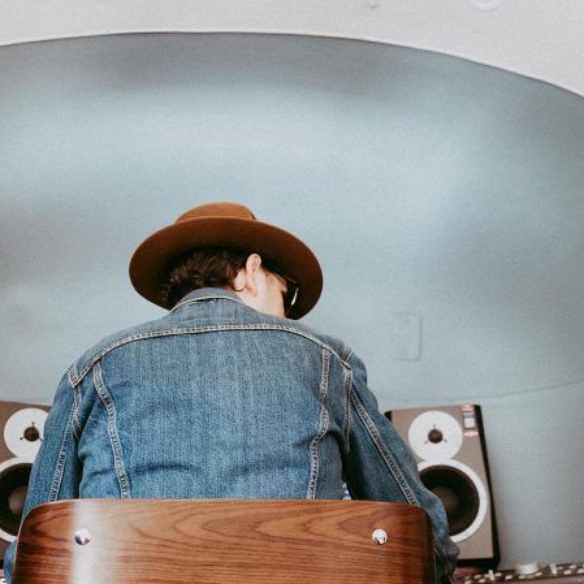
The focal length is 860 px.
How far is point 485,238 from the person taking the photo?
8.69 feet

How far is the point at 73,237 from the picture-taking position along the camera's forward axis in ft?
8.62

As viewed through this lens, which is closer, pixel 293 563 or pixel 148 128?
pixel 293 563

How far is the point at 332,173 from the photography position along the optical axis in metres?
2.54

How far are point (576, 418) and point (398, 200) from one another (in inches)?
34.4

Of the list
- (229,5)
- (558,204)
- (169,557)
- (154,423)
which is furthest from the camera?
(558,204)

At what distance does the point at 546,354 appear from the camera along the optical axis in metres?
2.73

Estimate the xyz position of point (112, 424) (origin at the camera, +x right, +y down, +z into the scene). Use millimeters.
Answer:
(-214, 158, 1010)

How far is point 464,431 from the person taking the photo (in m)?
2.46

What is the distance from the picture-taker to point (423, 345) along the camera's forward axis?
9.29ft

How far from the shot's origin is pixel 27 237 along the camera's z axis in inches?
102

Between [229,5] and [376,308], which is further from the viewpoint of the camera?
[376,308]

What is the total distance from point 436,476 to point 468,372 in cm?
51

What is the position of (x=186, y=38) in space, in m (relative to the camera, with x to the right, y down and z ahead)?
(-0.27, -0.64, 2.22)

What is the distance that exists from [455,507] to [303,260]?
43.0 inches

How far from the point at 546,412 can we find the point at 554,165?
79 cm

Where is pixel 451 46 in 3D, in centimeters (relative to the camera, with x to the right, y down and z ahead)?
(40, -62, 222)

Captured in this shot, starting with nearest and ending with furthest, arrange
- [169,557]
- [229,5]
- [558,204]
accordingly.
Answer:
1. [169,557]
2. [229,5]
3. [558,204]

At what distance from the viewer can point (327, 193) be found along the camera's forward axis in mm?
2583

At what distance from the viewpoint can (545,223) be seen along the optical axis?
2576 mm

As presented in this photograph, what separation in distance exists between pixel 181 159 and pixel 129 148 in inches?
5.9

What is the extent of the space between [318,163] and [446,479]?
0.97 meters

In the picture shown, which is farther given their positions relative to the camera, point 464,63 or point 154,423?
point 464,63
